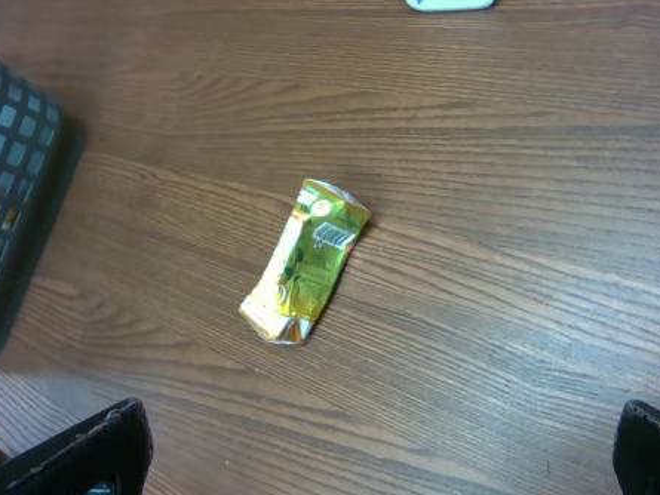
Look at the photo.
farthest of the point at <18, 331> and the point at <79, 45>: The point at <79, 45>
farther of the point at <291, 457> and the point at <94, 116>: The point at <94, 116>
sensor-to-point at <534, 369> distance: 33.2 centimeters
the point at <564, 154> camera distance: 36.1 centimeters
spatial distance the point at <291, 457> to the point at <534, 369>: 21.3 centimeters
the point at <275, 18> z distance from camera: 56.0 centimeters
